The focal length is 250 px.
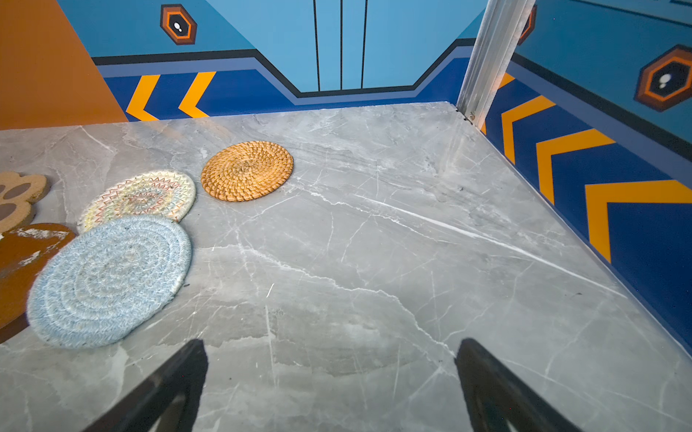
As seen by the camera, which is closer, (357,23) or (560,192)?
(560,192)

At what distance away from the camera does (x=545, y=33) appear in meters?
0.32

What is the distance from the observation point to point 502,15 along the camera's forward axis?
0.36 metres

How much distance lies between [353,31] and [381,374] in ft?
1.33

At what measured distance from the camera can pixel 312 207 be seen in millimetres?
257

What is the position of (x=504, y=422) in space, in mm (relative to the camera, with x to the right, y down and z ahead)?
(49, 60, 81)

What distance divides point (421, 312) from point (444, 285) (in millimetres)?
31

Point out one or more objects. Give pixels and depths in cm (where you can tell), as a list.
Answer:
- brown disc (13, 259)
- blue-grey round (104, 279): 18.9 cm

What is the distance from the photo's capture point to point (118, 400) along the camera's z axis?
0.15 metres

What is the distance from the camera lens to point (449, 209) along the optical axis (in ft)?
0.85

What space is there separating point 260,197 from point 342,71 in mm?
257

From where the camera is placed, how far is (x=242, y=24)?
33.4 cm

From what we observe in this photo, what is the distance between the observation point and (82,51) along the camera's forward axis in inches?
12.74

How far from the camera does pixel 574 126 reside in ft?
0.98

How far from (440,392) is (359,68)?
40.7cm

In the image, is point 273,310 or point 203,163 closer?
point 273,310

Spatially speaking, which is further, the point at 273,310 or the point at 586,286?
the point at 586,286

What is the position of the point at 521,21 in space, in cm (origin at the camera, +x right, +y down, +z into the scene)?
(24.3, -25.2, 34.8)
